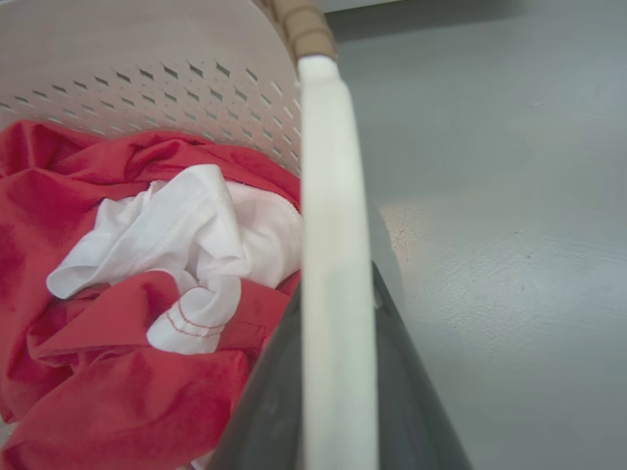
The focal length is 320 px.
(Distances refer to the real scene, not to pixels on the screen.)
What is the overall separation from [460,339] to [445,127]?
131 mm

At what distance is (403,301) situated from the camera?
18.7cm

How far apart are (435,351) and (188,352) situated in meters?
0.129

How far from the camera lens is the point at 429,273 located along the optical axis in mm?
184

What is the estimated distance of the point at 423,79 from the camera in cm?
21.1

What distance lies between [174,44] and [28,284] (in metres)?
0.135

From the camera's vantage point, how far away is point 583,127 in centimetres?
17.0

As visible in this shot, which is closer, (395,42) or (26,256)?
(26,256)

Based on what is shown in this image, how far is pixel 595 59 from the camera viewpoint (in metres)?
0.175

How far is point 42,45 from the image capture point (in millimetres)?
154

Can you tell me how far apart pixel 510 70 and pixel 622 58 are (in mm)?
64

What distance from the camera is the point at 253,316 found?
0.463 ft

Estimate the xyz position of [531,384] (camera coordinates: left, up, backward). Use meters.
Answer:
(-0.117, -0.081, -0.153)

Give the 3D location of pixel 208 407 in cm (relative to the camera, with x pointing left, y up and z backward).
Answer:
(4.2, -7.0, -12.9)

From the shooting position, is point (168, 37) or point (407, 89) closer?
point (168, 37)

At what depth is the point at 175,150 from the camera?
19.1 cm

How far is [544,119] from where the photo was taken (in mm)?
179

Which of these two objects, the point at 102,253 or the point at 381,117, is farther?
the point at 381,117

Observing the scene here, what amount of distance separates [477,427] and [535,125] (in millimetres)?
178

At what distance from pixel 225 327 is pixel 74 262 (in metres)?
0.084

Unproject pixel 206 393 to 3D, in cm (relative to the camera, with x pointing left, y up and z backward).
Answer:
(4.3, -6.4, -13.0)
